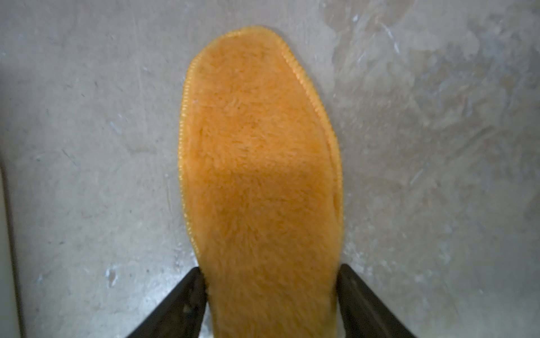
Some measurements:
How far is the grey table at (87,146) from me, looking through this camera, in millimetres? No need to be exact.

Approximately 99 millimeters.

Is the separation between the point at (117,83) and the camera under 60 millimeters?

nope

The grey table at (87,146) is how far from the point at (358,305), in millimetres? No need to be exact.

Roughly 142 millimeters in a straight line.

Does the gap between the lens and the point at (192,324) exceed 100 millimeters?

nope

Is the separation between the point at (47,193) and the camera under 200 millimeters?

yep

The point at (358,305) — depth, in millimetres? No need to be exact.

Looks like 67 millimeters.

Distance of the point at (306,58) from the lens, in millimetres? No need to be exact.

It's roughly 98 millimeters from the lens.

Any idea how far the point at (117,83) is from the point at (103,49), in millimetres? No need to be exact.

~18 millimeters

